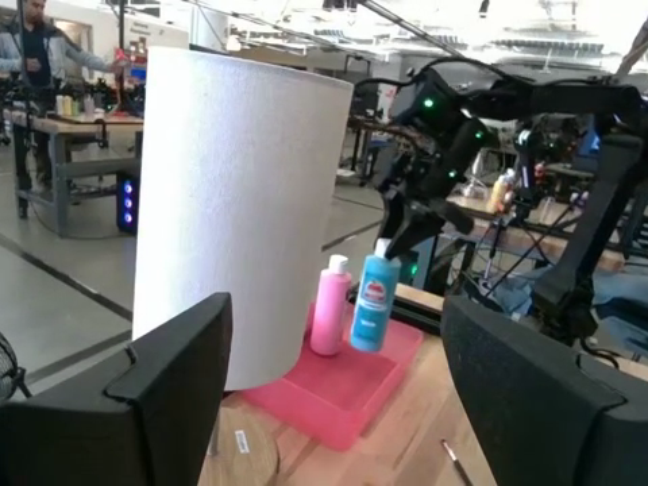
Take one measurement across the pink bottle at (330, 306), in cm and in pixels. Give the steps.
Real span ≈ 16.6 cm
Endpoints: (324, 354), (338, 255)
Span in pixels = sqrt((338 - 324)^2 + (354 - 255)^2) = 100 px
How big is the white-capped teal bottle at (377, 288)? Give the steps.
Real span ≈ 16.6 cm
Endpoints: (364, 349), (388, 238)
Span in pixels = sqrt((388 - 364)^2 + (349 - 238)^2) = 114 px
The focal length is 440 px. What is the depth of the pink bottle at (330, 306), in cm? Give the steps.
Distance from the camera = focal length * real span / span in pixels = 440 * 16.6 / 100 = 73.0 cm
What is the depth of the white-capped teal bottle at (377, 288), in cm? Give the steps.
Distance from the camera = focal length * real span / span in pixels = 440 * 16.6 / 114 = 64.1 cm
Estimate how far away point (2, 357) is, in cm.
138.8
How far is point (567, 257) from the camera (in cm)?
70.2
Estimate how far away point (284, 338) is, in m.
0.363
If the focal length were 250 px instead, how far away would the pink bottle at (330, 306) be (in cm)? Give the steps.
Distance from the camera = focal length * real span / span in pixels = 250 * 16.6 / 100 = 41.5 cm
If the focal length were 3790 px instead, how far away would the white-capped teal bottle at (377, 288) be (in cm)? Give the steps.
Distance from the camera = focal length * real span / span in pixels = 3790 * 16.6 / 114 = 551.9 cm
